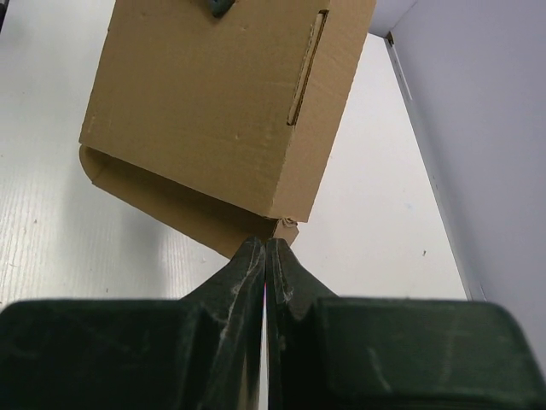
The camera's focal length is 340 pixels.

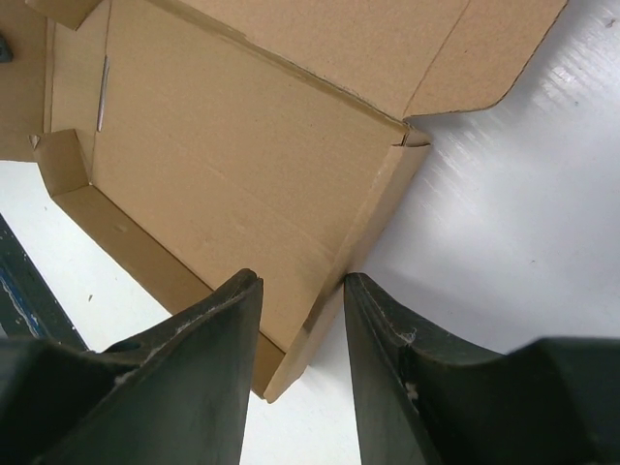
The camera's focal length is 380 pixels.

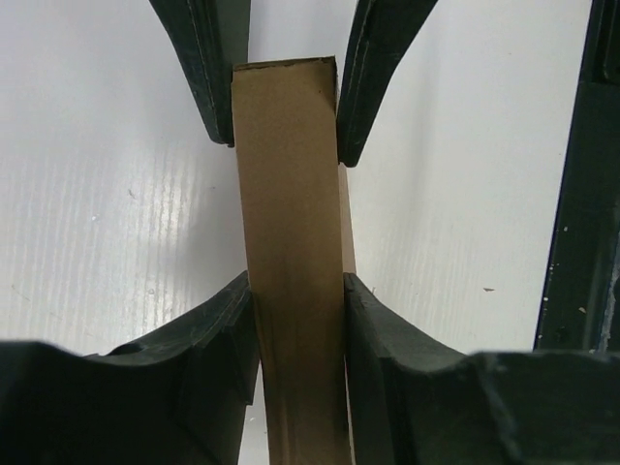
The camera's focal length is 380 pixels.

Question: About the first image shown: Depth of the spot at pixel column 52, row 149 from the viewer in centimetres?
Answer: 38 centimetres

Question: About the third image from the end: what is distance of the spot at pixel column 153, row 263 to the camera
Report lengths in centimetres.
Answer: 38 centimetres

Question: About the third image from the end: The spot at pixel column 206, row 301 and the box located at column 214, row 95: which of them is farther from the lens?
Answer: The box located at column 214, row 95

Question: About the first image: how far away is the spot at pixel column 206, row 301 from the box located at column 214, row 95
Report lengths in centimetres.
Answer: 13 centimetres

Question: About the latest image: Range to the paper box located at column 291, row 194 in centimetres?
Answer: 11 centimetres

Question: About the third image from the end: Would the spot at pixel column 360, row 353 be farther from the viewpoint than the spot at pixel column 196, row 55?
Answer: No

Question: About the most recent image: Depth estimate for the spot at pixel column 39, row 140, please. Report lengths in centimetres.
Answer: 20 centimetres

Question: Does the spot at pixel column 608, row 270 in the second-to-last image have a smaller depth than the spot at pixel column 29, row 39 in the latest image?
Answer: Yes

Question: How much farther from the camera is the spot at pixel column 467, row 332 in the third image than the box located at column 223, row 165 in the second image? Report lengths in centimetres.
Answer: 9 centimetres

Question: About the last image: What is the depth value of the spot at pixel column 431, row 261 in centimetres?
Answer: 27 centimetres

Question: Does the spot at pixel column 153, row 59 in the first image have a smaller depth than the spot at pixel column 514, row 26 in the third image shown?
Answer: Yes

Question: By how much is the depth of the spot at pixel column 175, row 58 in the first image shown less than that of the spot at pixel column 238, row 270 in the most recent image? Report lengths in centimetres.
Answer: 4 centimetres

